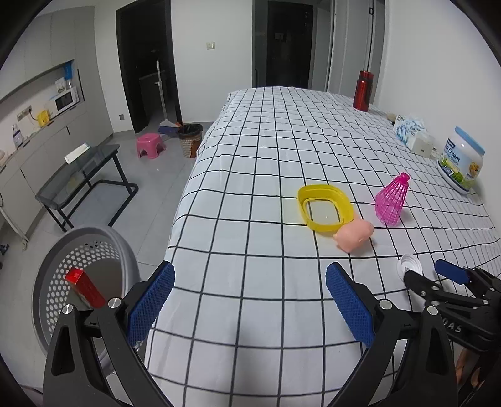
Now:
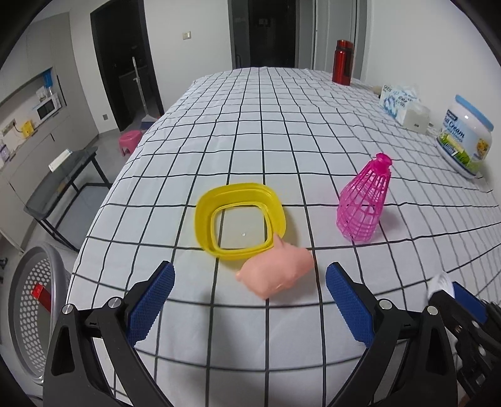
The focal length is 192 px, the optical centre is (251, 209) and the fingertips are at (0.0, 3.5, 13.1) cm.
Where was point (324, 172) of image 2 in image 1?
[363, 183]
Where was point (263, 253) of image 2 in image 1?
[349, 223]
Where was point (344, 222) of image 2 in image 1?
[380, 214]
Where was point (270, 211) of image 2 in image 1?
[339, 204]
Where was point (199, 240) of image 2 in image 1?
[304, 218]
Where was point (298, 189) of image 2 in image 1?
[350, 192]
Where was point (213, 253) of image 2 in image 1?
[313, 227]
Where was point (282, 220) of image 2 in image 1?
[350, 209]
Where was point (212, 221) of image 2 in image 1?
[304, 208]
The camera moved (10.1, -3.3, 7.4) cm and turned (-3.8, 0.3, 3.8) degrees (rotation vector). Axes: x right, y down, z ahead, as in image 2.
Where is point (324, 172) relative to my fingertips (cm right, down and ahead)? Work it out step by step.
Same point in image 1: (363, 183)
Lens distortion: too large to triangulate
Estimated depth: about 20.9 cm
Right of the camera: about 8.5 cm
Down from the camera: about -4.4 cm
From the fingertips = (right, down, depth) - fingertips = (8.5, -4.4, 20.9) - (0.0, 3.5, 13.1) = (8.5, -7.9, 7.8) cm
If I closed now, would that point be between the fingertips? no
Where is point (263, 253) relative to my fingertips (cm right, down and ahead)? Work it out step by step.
Same point in image 1: (349, 223)
Lens distortion: too large to triangulate
Estimated depth: about 11.8 cm
Right of the camera = (x - centre x) * depth / focal length = (263 - 251) * 11.8 / 192 = 0.7 cm
Down from the camera = (y - centre y) * depth / focal length = (253 - 209) * 11.8 / 192 = 2.7 cm
From the fingertips = (right, down, depth) - fingertips = (0.7, 2.7, 11.8) - (0.0, 3.5, 13.1) = (0.7, -0.8, -1.3) cm
If I closed now, would that point be between the fingertips? maybe
